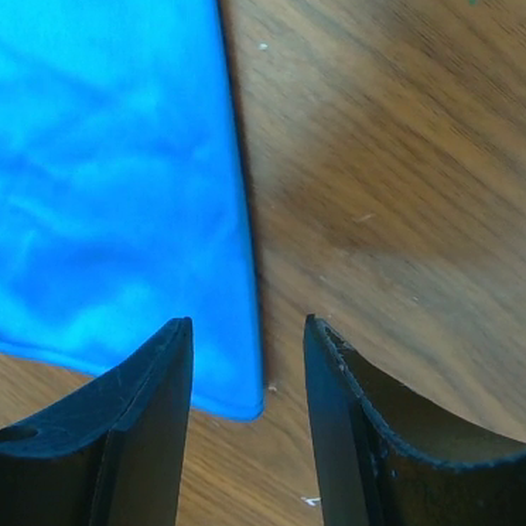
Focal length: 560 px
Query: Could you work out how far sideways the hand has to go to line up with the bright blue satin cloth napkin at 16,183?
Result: Best guess: 85 millimeters left.
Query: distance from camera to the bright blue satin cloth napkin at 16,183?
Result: I'd estimate 203 millimeters.
